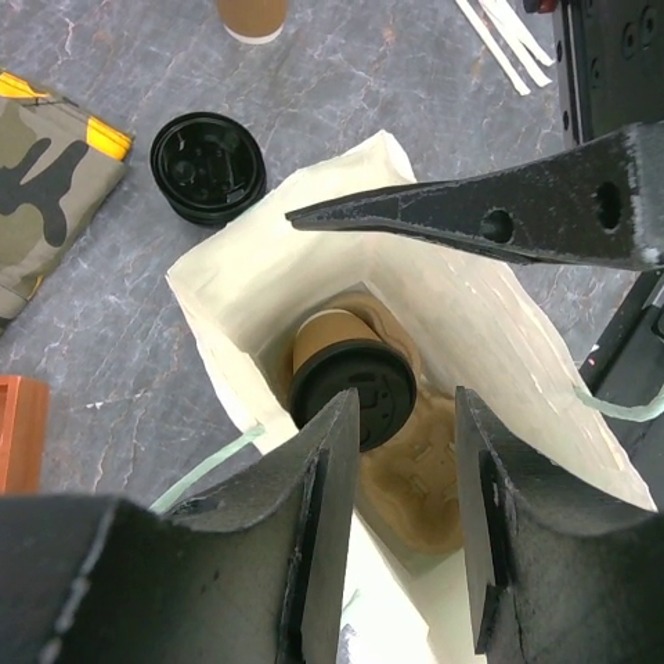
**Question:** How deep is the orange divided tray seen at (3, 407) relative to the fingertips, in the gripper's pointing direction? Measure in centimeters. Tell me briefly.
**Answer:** About 14.7 centimeters along the axis.

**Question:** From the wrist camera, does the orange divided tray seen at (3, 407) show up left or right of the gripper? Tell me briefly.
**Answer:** My answer: left.

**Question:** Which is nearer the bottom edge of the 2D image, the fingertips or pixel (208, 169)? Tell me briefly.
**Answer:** The fingertips are closer to the bottom edge than pixel (208, 169).

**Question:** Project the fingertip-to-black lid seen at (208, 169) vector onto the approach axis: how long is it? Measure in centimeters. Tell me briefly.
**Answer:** Around 32.7 centimeters forward.

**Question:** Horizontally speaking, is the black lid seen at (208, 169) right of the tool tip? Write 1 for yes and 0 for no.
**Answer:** 0

